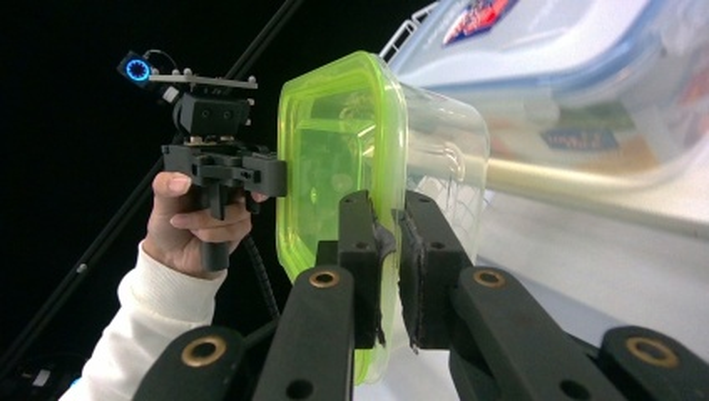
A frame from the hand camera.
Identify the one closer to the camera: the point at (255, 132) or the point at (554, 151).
That's the point at (554, 151).

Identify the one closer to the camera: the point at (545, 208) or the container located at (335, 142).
That's the container located at (335, 142).

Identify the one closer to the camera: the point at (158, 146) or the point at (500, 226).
That's the point at (500, 226).

